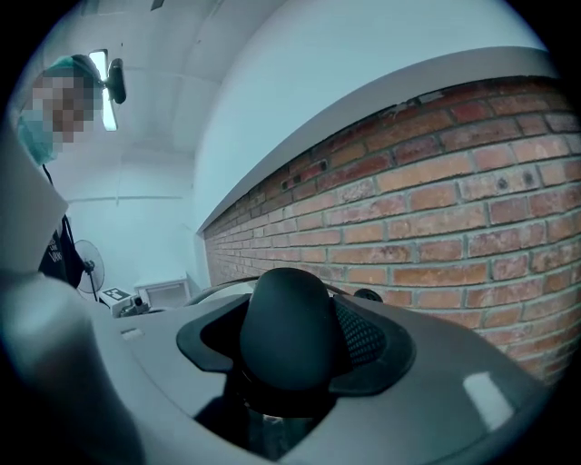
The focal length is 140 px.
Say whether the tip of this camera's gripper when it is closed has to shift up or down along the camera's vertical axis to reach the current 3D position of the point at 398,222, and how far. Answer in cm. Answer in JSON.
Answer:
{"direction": "up", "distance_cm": 6.9}

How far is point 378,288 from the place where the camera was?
31.1 centimetres

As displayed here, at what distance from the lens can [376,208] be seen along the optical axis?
1.015 feet

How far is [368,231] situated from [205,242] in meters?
2.539

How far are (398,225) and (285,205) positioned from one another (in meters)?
0.406

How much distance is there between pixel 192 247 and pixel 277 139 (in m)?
2.582

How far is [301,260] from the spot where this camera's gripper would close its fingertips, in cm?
41.2

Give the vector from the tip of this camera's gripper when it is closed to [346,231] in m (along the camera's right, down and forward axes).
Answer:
(0.165, -0.049, 0.269)

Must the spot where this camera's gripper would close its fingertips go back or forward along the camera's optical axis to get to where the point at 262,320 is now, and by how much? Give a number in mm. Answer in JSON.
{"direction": "back", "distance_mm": 41}

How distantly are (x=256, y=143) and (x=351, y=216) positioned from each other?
409 mm

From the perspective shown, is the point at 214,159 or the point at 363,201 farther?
the point at 214,159

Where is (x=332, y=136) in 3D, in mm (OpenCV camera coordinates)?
(131, -293, 373)

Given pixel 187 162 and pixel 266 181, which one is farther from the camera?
pixel 187 162

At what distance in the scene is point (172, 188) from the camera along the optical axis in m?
2.032

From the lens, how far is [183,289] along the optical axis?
1893mm

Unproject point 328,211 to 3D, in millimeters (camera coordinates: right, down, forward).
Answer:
(115, -58, 415)

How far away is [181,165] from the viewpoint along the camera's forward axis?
215.4cm

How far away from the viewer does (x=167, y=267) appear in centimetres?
183.3

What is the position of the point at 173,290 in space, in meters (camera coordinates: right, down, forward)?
(-1.989, 1.027, 1.792)

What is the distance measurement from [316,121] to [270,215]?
1.444 ft

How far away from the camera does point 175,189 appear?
2.078 m

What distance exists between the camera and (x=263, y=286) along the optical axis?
91 millimetres

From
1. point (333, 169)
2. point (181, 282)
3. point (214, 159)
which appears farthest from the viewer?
point (181, 282)

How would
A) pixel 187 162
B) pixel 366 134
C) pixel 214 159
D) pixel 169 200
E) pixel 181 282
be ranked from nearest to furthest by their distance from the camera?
1. pixel 366 134
2. pixel 214 159
3. pixel 181 282
4. pixel 169 200
5. pixel 187 162

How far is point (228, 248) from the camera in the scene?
1.180 m

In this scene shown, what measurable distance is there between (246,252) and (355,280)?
28.02 inches

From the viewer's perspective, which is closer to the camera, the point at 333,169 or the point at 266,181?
the point at 333,169
